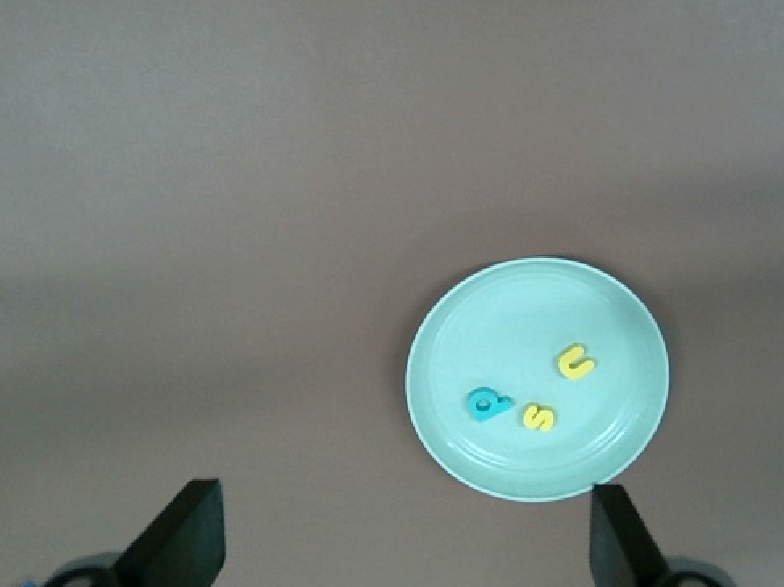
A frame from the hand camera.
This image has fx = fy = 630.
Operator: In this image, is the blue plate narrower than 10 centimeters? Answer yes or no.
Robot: no
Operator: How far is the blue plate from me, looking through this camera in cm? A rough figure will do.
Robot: Its depth is about 48 centimeters.
